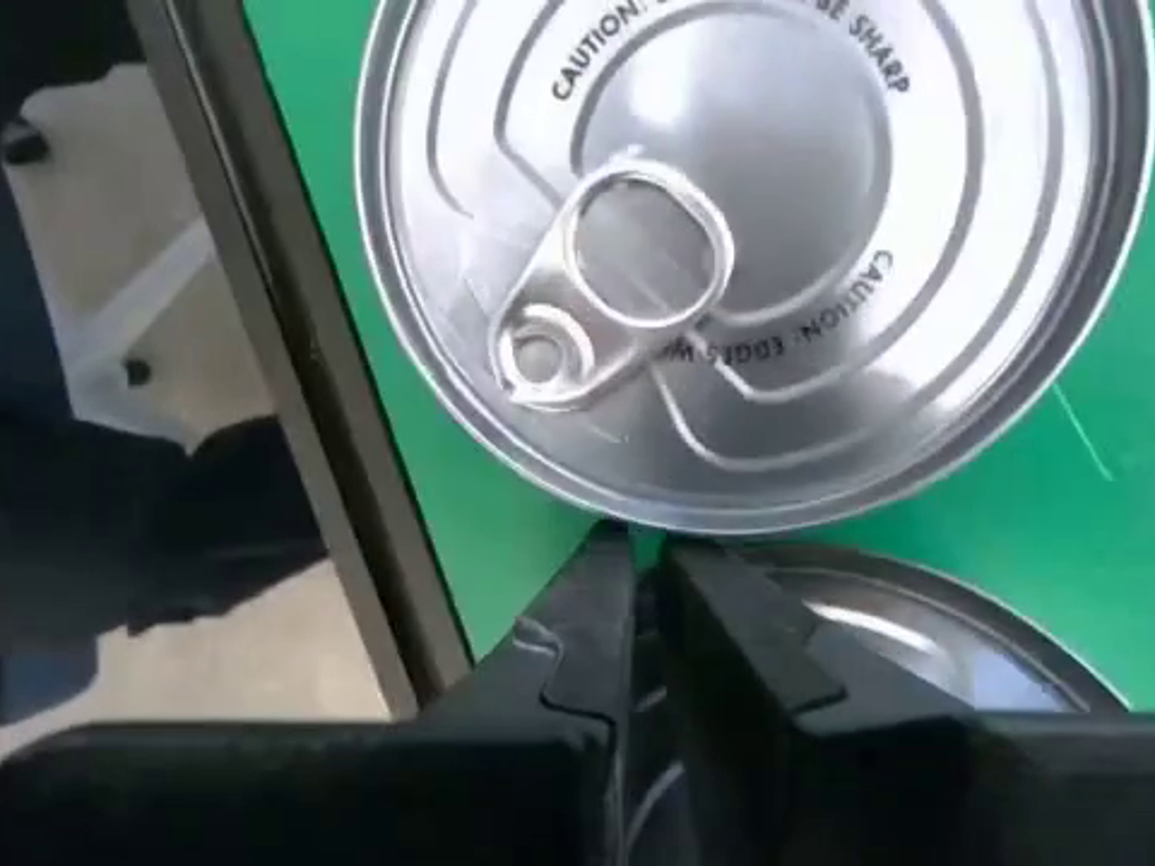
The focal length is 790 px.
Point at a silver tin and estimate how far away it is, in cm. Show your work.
Location: (759, 229)
Edge pixels: (371, 267), (1122, 267)
Apparent span = 1122 - 371 = 751 px
Real span: about 9.0 cm
Depth = focal length * real span / apparent span = 790 * 9.0 / 751 = 9.5 cm
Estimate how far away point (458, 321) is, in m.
0.103
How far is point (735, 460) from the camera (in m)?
0.102
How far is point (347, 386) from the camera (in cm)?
14.3
